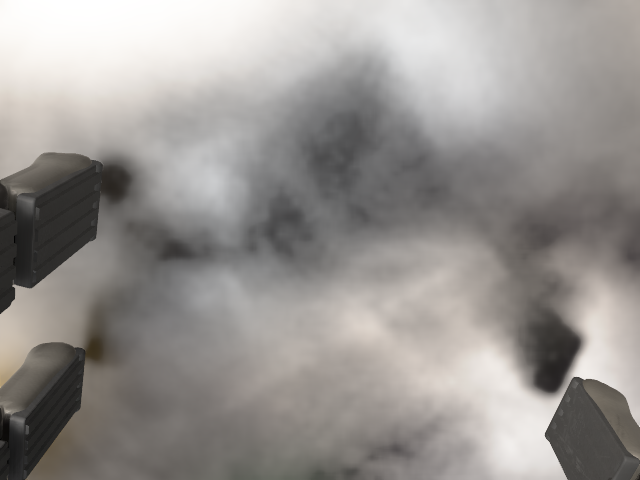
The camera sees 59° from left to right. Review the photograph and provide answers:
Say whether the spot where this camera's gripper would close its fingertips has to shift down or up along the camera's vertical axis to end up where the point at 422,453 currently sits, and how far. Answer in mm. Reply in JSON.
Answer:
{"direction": "down", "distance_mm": 36}

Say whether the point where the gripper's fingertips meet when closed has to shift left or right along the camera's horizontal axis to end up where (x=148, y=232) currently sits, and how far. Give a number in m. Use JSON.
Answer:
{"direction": "left", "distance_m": 0.048}

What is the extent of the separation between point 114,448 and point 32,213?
4.03 inches

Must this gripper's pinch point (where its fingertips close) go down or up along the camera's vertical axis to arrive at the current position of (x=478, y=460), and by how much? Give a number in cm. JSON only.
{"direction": "down", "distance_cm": 3.8}

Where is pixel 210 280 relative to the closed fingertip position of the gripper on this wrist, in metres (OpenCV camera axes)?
(-0.032, -0.018, 0.004)

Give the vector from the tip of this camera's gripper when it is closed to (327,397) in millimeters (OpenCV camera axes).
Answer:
(0, 17, 17)

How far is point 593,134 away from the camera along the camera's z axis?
13.5 centimetres

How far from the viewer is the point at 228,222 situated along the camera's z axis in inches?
5.86

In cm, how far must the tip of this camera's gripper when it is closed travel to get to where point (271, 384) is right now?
2.7

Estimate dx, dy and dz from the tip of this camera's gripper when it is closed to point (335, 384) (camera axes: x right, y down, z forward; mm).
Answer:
(2, 13, 15)

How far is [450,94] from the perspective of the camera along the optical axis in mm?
133

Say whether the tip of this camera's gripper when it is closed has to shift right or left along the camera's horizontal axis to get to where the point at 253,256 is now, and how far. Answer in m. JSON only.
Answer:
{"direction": "left", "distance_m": 0.020}

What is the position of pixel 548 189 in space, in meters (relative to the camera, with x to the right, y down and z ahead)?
(0.057, -0.013, 0.141)

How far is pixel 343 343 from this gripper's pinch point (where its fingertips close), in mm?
10

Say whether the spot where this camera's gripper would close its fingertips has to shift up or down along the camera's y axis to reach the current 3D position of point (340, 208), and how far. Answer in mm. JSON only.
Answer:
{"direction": "up", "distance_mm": 38}

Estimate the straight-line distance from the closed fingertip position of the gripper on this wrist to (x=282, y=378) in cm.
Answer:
2.3

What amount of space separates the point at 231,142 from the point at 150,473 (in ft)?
0.373

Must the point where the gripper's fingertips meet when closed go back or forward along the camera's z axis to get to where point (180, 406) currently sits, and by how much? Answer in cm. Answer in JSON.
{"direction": "forward", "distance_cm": 2.1}

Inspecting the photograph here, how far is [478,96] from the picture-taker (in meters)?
0.133

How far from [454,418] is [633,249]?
69mm
